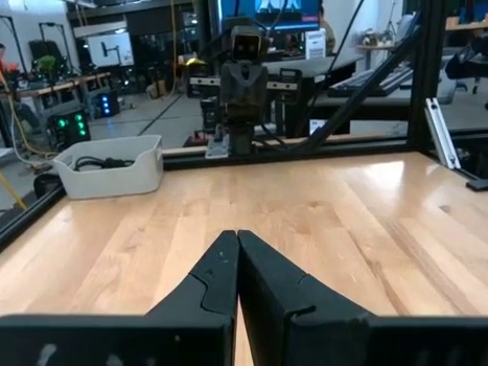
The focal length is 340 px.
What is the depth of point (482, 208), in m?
0.453
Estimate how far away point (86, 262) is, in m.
0.440
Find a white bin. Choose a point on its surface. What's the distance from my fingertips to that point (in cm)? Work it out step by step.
Where the fingertips would meet: pixel (233, 250), depth: about 11.0 cm
White bin: pixel (135, 179), depth: about 62.6 cm
Ahead = object depth - fingertip depth = 62.6 - 11.0 = 51.6 cm
Right of the fingertips: about -13.3 cm
Down from the fingertips: about -4.2 cm
Straight-line distance = sqrt(ahead^2 + right^2 + down^2) = sqrt(51.6^2 + (-13.3)^2 + (-4.2)^2) = 53.5 cm
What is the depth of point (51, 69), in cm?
474.0
